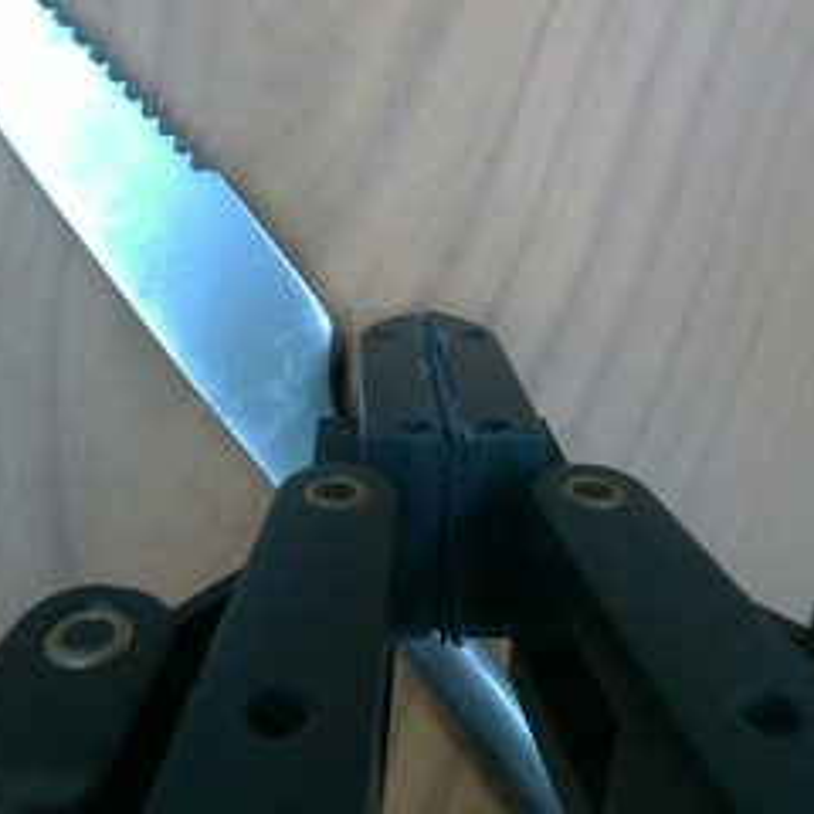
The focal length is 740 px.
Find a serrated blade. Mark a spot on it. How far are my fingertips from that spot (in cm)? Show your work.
Where the fingertips would meet: pixel (435, 420), depth ≈ 11.2 cm
Serrated blade: pixel (211, 286), depth ≈ 9.9 cm
Forward = object depth − fingertip depth = 9.9 − 11.2 = -1.3 cm
Right of the fingertips ≈ -3.1 cm
Down from the fingertips ≈ -1.8 cm
Straight-line distance = √(forward² + right² + down²) = √((-1.3)² + (-3.1)² + (-1.8)²) = 3.8 cm
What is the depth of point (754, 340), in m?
0.11
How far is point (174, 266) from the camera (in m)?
0.10
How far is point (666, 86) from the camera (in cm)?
10.1
